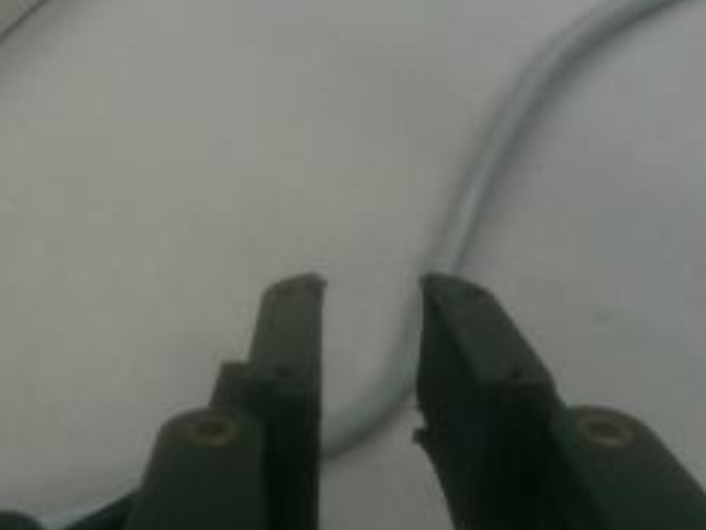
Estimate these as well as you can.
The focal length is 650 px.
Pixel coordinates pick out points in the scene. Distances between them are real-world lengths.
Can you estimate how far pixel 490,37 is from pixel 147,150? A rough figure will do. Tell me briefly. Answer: Straight line: 0.09 m.
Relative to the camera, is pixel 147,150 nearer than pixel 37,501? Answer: no
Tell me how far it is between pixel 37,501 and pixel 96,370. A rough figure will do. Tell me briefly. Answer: approx 0.03 m
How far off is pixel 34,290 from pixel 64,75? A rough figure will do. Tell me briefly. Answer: Estimated: 0.06 m.
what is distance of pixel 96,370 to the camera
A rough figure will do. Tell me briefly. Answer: Pixel 96,370 sits about 0.14 m away.
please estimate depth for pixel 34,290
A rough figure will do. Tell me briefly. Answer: 0.15 m from the camera.
